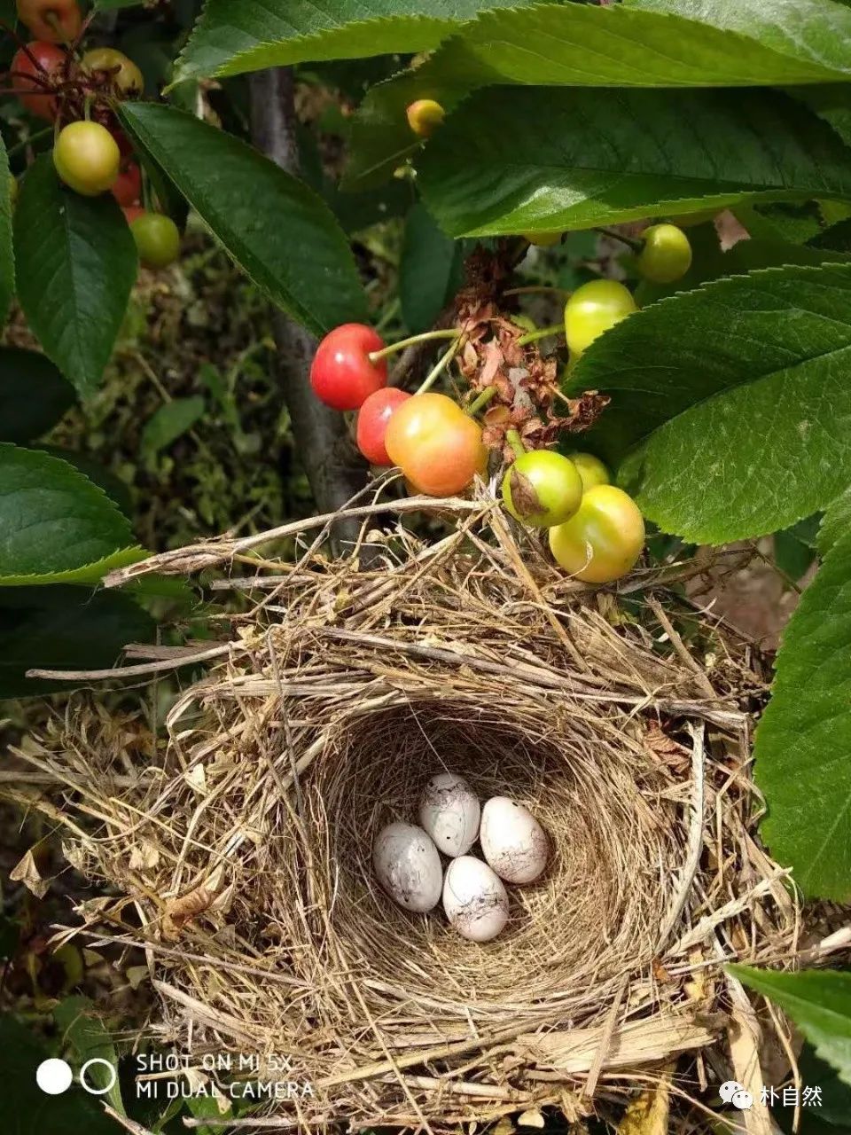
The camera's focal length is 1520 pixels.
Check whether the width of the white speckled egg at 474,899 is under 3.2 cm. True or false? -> true
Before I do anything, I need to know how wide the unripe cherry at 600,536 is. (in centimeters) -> 1.8 cm
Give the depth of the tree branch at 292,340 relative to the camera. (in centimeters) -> 35.7 cm
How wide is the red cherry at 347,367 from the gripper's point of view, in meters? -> 0.017 m
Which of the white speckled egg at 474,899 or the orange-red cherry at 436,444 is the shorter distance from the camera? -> the orange-red cherry
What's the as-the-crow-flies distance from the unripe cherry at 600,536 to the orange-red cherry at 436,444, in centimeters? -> 3.5 cm
